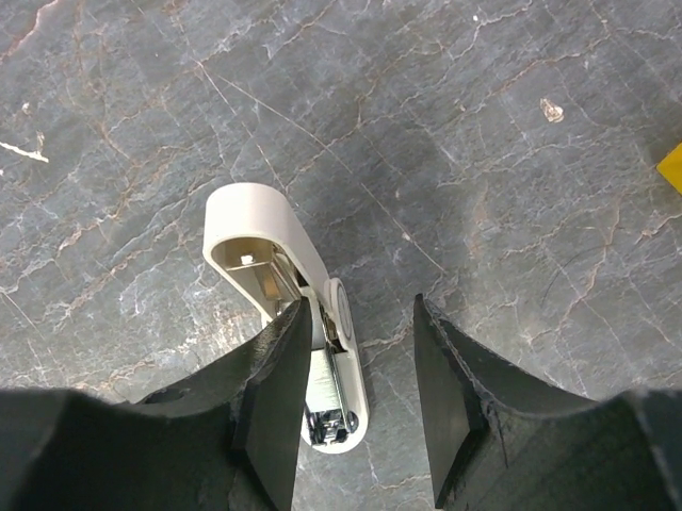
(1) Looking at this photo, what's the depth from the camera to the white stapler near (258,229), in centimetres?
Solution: around 11.0 cm
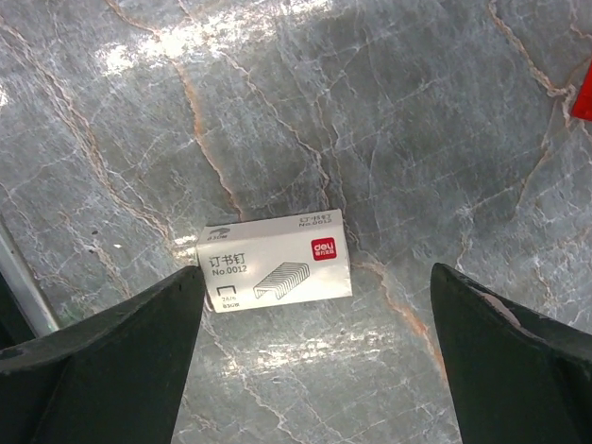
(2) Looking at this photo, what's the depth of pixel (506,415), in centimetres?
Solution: around 8.6 cm
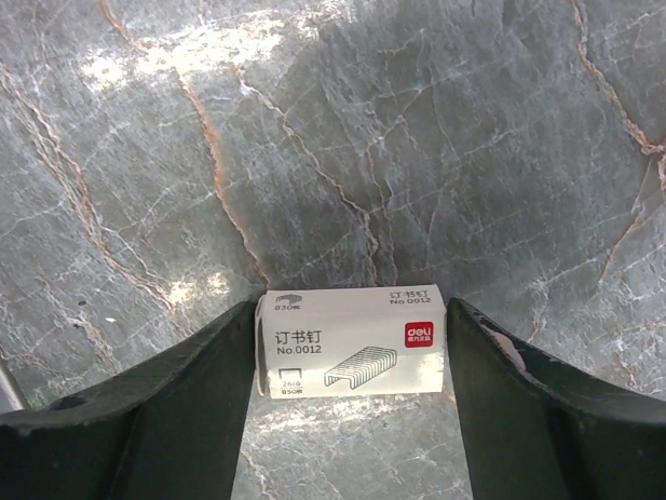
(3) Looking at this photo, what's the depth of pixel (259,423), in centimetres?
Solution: around 16.8 cm
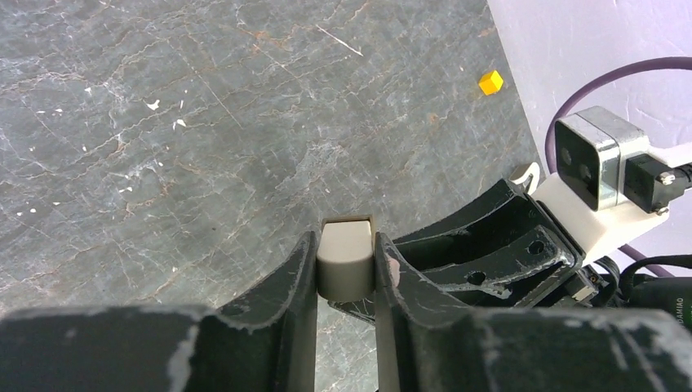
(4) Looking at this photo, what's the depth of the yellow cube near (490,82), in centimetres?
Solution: around 56.7 cm
